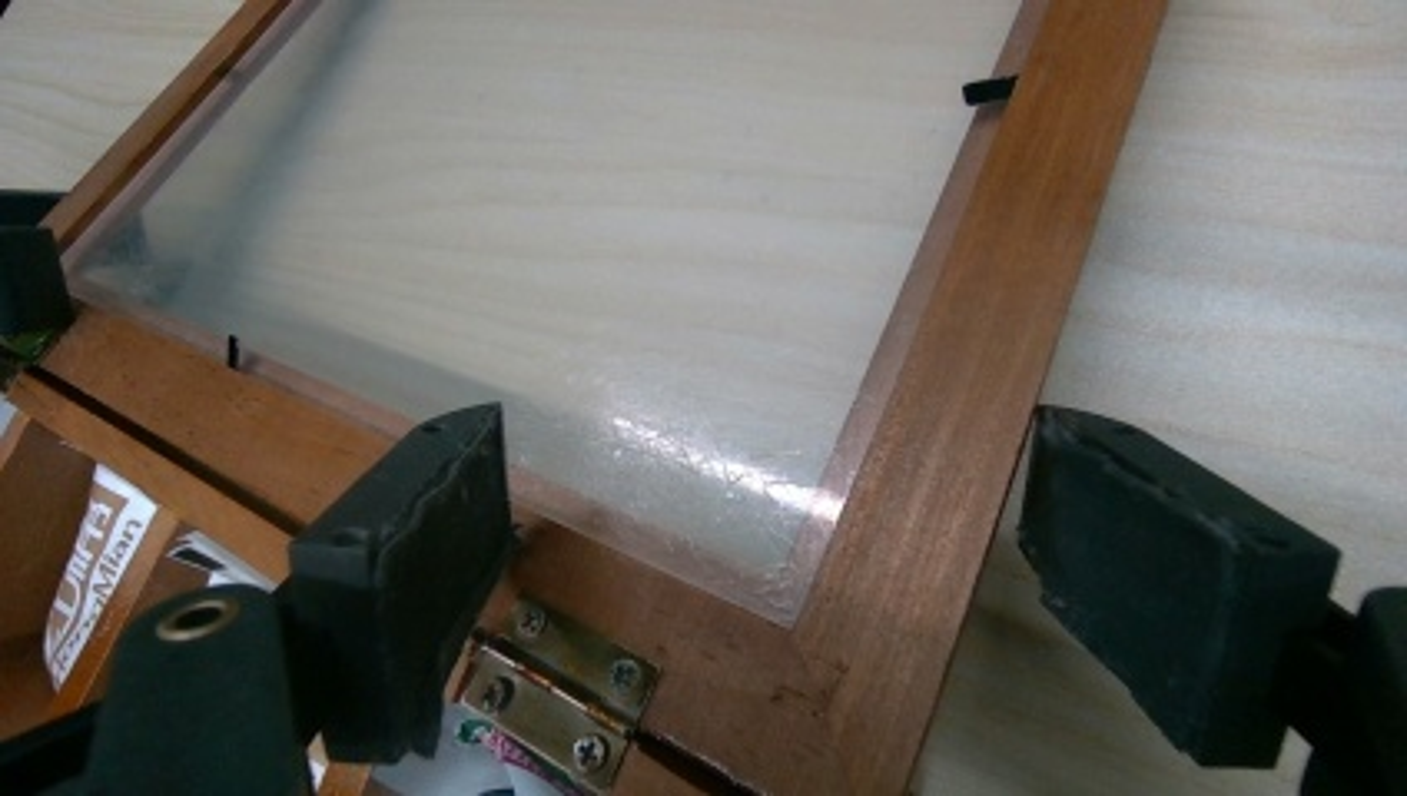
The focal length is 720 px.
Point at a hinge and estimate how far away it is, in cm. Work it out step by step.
Position in the image: (559, 688)
Endpoints: (525, 745), (589, 629)
Apparent size = √((589 - 525)² + (745 - 629)²) = 132 px
Physical size ≈ 1.6 cm
Distance = focal length × physical size / apparent size = 720 × 1.6 / 132 = 8.7 cm
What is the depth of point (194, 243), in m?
0.25
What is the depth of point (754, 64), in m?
0.17
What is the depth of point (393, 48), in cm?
23.6
